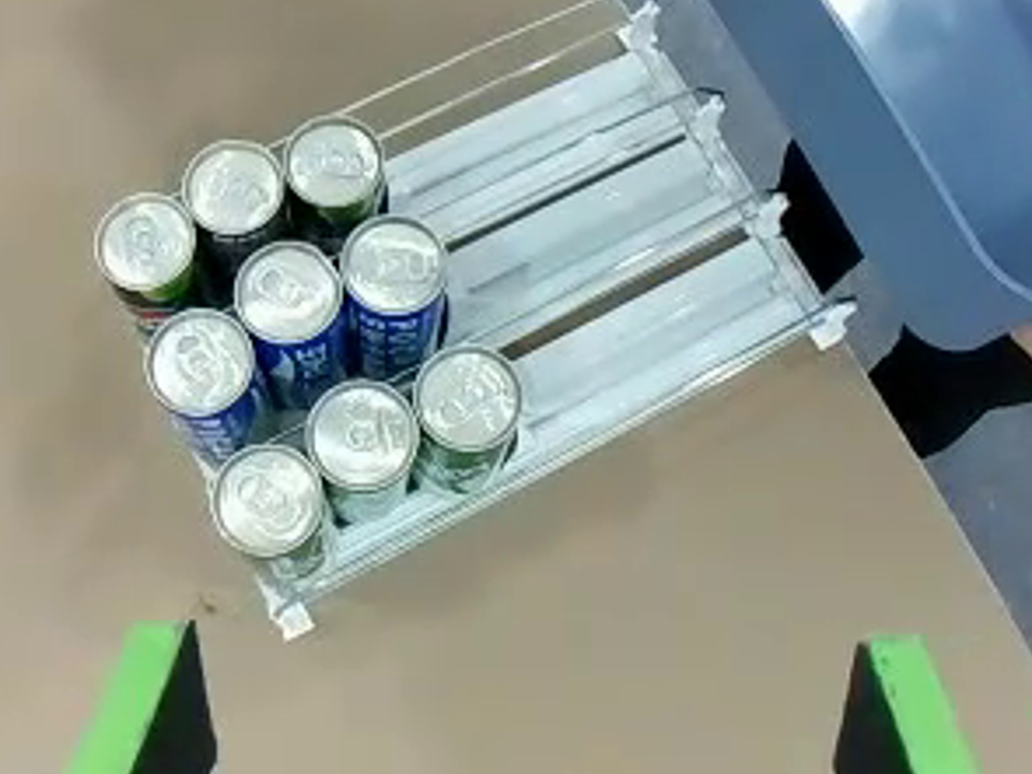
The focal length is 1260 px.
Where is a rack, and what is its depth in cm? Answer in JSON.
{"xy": [620, 257], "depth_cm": 75.5}
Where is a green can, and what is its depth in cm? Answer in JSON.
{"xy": [463, 390], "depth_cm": 58.1}
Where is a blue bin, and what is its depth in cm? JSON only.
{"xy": [1009, 54], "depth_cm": 56.0}
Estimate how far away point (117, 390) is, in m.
0.712
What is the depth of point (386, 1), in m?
0.804
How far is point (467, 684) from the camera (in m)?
0.674
